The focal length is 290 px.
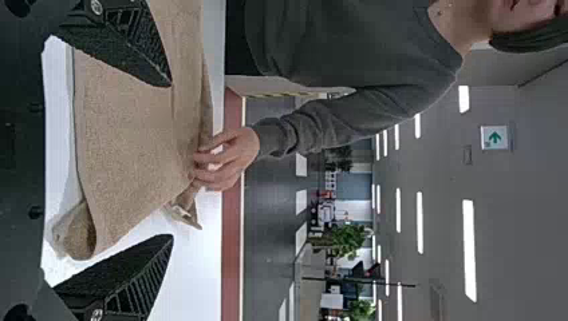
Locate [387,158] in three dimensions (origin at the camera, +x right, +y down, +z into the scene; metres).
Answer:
(2.234, -0.017, 6.532)

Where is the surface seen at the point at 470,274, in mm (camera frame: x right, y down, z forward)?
(2318, 1472, 3662)

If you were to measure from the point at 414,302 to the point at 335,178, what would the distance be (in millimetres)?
3192

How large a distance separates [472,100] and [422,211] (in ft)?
9.458

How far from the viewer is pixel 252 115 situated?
3.631 metres

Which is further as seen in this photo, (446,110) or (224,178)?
(446,110)

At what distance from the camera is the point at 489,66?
7.349ft

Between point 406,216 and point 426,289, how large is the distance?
1.518m

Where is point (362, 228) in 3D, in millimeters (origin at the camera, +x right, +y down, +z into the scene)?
(1690, 1576, 6643)

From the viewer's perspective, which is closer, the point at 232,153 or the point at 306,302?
the point at 232,153

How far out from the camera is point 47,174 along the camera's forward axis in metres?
0.276

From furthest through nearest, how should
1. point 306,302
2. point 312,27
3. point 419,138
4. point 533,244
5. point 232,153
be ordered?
point 306,302 > point 419,138 > point 533,244 > point 312,27 > point 232,153

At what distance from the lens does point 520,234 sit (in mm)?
2744

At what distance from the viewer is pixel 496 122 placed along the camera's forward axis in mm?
3152

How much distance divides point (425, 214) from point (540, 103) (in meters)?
3.717

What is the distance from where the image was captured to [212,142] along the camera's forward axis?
51.1cm

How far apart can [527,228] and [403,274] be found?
4295mm

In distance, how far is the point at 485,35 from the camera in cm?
66.9

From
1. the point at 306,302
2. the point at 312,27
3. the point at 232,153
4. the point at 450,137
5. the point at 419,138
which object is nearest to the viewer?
the point at 232,153

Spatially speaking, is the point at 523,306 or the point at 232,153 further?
the point at 523,306

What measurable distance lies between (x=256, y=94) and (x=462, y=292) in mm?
3868

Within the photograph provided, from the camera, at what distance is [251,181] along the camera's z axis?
357.5 centimetres

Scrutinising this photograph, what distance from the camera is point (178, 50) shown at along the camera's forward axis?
18.99 inches
